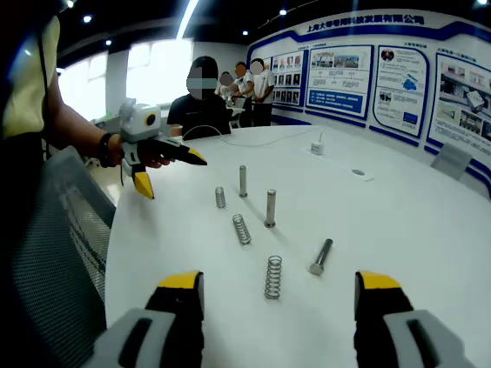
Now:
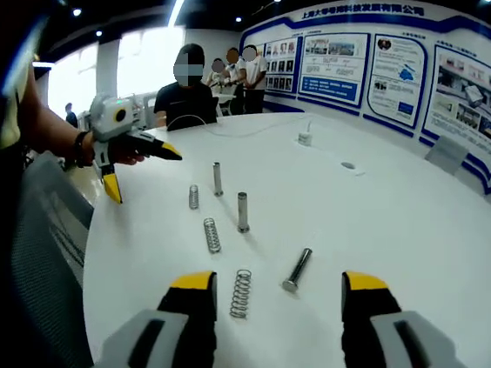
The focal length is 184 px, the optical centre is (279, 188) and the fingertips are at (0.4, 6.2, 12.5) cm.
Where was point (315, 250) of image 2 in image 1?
[334, 241]
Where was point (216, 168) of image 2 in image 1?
[242, 171]
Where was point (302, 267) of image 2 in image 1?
[325, 254]
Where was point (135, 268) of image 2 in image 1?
[165, 259]
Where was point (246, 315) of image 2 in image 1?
[279, 296]
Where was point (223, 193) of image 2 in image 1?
[247, 195]
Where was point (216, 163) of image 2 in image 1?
[242, 167]
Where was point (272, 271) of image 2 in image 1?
[300, 258]
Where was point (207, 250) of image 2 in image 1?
[238, 242]
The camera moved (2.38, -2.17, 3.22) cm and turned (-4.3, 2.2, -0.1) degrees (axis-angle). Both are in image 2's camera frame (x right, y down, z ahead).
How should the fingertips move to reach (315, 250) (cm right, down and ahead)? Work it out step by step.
Match in image 1: (334, 241)
Lens distortion: small
Without the rotation = (334, 241) rotated by (4.3, -2.2, 0.1) degrees = (325, 226)
Shift in y = 226 - 250 = -24 px
Pixels from centre = 226 - 188 = 38 px
Depth = (focal length * move down - pixels from centre * move ahead) / shift = (184 * (-2.17) - 38 * 3.22) / (-24) = (-399.28 - 122.36) / (-24) = -521.64 / (-24) = 21.7 cm
Right of the camera ~ 4.4 cm
Down from the camera ~ 7.7 cm
Offset = (right, down, depth) - fingertips = (4.4, 7.7, 21.7) - (0.4, 6.2, 12.5) = (4.0, 1.5, 9.2) cm
If I closed now, would that point be between the fingertips? no
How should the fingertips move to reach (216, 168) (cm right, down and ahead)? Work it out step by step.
Match in image 1: (242, 171)
Lens distortion: too large to triangulate
Estimated depth ~ 27.6 cm
Right of the camera ~ -10.0 cm
Down from the camera ~ -3.2 cm
Offset = (right, down, depth) - fingertips = (-10.0, -3.2, 27.6) - (0.4, 6.2, 12.5) = (-10.4, -9.4, 15.1) cm
If I closed now, would that point be between the fingertips? no
